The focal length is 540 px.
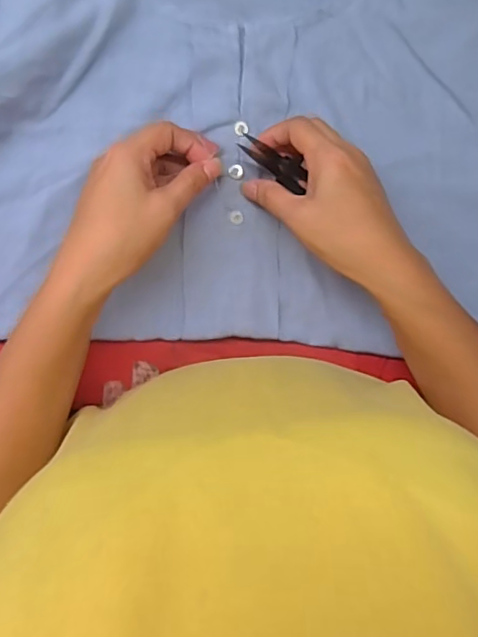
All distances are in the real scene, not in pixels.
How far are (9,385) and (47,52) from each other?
0.22 meters

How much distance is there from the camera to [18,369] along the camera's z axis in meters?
0.31

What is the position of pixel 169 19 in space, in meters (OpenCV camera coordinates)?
(-0.052, -0.224, 0.362)

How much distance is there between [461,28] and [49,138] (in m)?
0.32

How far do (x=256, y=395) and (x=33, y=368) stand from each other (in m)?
0.13

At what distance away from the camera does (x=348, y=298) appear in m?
0.41

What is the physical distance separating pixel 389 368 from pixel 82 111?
11.94 inches

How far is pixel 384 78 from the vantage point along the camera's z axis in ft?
1.28

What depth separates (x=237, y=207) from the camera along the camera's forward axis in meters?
0.38

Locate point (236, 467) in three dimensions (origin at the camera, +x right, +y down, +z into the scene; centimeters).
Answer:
(-0.1, 5.8, 24.2)

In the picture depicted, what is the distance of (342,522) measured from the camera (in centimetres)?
21.8

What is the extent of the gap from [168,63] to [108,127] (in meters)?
0.07

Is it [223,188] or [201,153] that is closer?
[201,153]

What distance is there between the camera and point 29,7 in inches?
12.98

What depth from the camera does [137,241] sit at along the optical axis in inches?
12.45

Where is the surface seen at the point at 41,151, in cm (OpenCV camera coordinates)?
(-14.4, -12.5, 37.1)

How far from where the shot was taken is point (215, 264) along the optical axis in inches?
15.31

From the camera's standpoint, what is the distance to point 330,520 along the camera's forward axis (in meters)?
0.22

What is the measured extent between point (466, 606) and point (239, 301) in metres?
0.24
